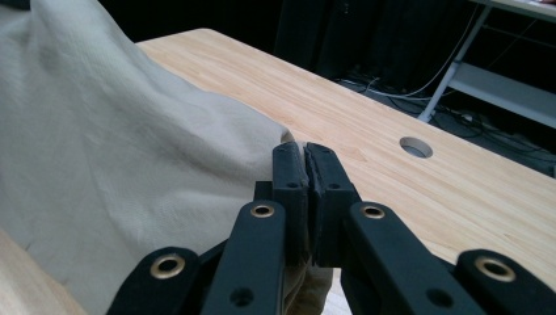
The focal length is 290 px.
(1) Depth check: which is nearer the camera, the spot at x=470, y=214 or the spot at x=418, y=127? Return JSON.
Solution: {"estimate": "spot at x=470, y=214"}
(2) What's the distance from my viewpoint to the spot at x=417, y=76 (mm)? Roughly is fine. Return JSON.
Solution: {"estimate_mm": 1914}
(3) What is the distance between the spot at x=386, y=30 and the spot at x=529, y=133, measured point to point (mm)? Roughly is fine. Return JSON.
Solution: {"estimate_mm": 1106}
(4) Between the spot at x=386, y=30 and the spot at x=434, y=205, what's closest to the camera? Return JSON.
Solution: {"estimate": "spot at x=434, y=205"}
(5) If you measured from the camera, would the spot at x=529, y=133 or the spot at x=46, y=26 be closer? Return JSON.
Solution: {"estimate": "spot at x=46, y=26"}
